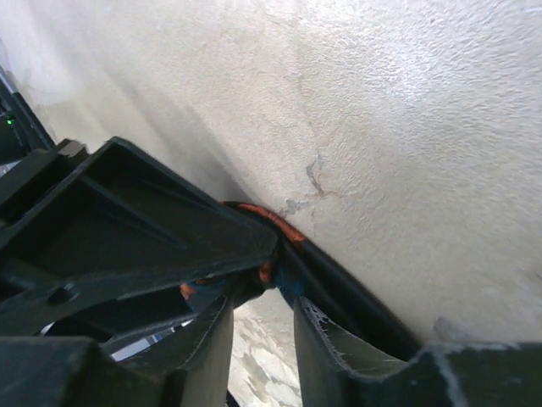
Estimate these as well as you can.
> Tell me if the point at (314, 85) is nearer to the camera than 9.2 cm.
No
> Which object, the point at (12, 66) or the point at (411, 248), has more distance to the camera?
The point at (12, 66)
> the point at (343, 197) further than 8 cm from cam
Yes
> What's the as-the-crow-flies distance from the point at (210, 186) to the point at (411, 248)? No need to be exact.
11 cm
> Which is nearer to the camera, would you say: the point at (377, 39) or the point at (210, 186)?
The point at (377, 39)
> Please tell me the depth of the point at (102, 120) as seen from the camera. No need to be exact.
28 cm
